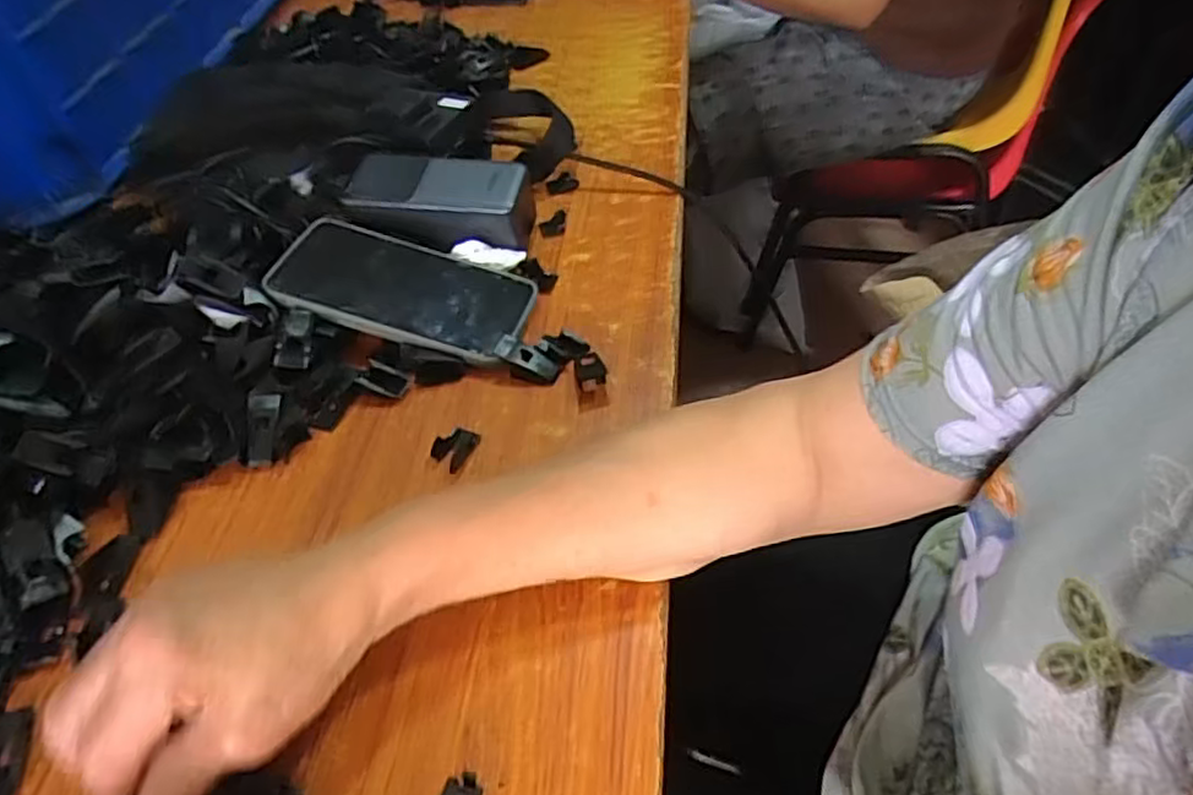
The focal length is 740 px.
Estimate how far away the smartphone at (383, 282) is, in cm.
48.6
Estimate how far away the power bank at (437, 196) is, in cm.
52.7
